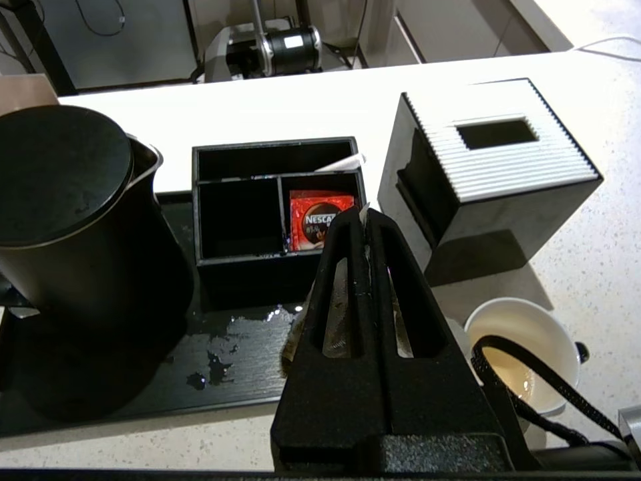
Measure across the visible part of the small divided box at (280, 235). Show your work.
Actual size ≈ 16.0 cm
Endpoints: (274, 142), (285, 302)
Size in the image = √((285 - 274)² + (302 - 142)²) = 160 px
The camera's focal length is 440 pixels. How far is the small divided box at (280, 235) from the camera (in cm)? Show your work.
Distance from the camera = focal length × actual size / size in the image = 440 × 16.0 / 160 = 44.0 cm
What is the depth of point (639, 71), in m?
0.70
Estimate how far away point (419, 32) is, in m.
1.30
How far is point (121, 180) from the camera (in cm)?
27.8
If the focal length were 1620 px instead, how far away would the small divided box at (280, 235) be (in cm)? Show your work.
Distance from the camera = focal length × actual size / size in the image = 1620 × 16.0 / 160 = 162.0 cm
